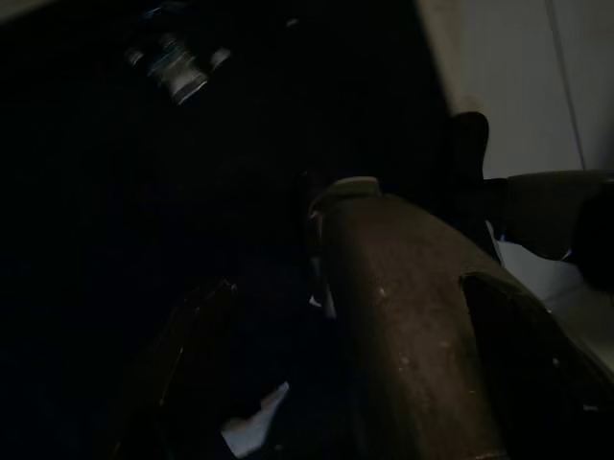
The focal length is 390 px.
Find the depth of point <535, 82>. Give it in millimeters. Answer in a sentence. From the lens, point <535, 82> is about 583 mm away.
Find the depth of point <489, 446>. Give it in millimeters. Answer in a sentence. From the lens, point <489, 446> is about 83 mm away.
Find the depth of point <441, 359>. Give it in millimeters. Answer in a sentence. From the lens, point <441, 359> is about 104 mm away.
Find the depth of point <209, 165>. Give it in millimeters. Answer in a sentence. From the lens, point <209, 165> is about 491 mm away.
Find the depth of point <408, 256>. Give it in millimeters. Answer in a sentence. From the lens, point <408, 256> is about 147 mm away.
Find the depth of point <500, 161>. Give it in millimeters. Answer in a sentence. From the lens, point <500, 161> is about 590 mm away.
